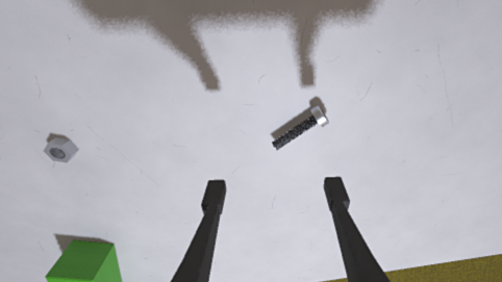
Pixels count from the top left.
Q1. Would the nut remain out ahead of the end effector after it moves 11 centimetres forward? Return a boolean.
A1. False

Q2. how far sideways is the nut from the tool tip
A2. Left: 16.1 centimetres.

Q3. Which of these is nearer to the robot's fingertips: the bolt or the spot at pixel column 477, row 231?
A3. The bolt.

